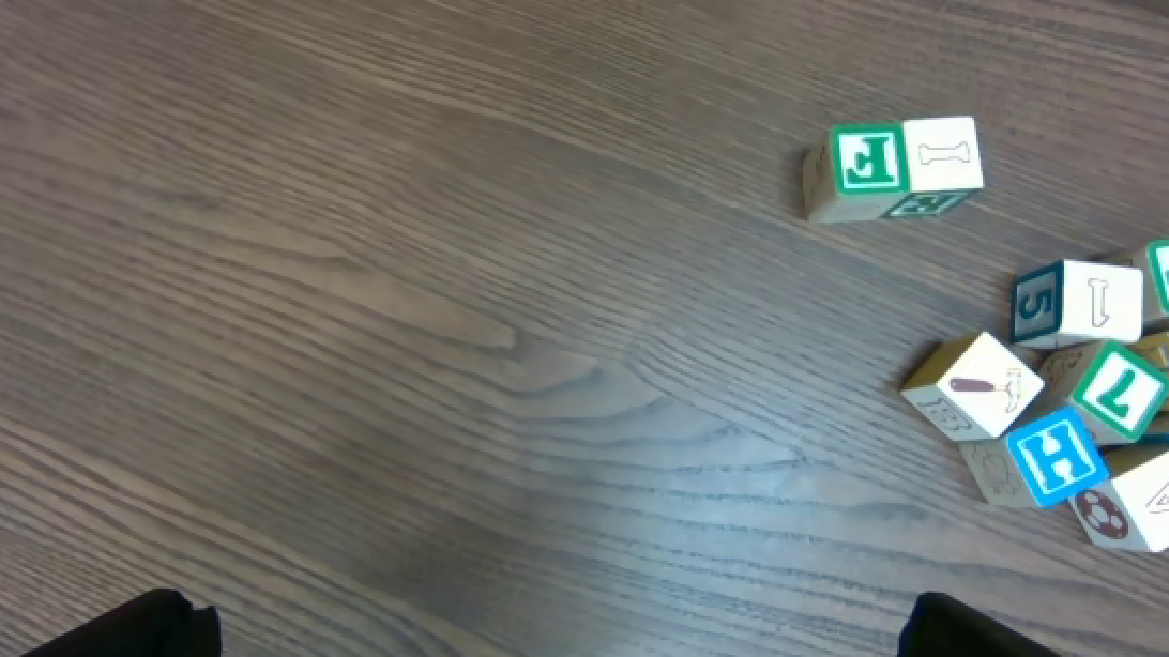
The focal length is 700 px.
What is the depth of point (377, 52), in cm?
31.8
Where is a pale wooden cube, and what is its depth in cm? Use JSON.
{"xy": [973, 386], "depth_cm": 26.5}
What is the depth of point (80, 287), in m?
0.305
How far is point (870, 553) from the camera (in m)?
0.286
